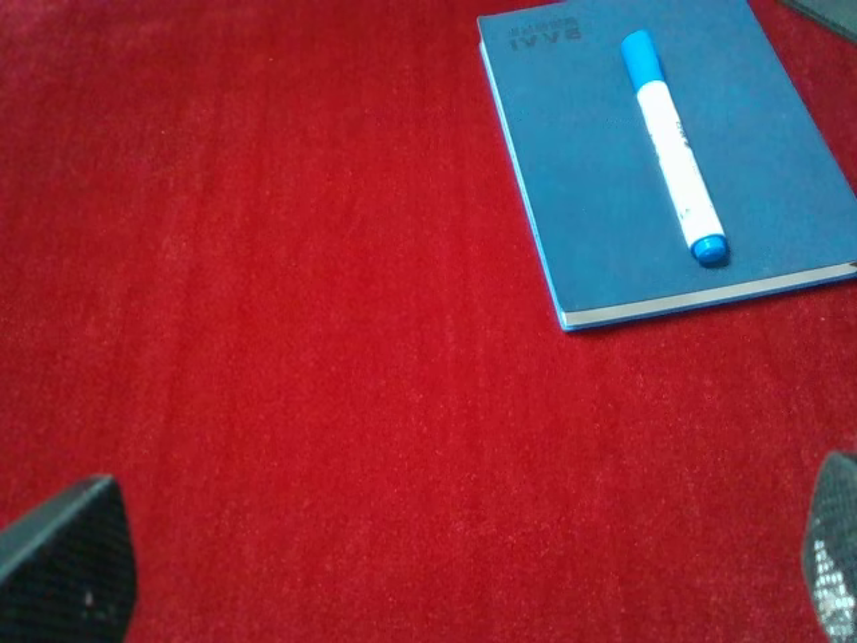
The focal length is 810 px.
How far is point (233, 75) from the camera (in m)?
0.48
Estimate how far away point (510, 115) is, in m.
0.43
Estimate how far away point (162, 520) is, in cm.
10.4
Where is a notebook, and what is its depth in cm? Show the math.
Position in the image: (750, 174)
Edges: (516, 177), (812, 120)
Size in pixels = √((812 - 516)² + (177 - 120)²) = 301 px
True size ≈ 15.4 cm
Distance = focal length · true size / size in pixels = 810 · 15.4 / 301 = 41.4 cm
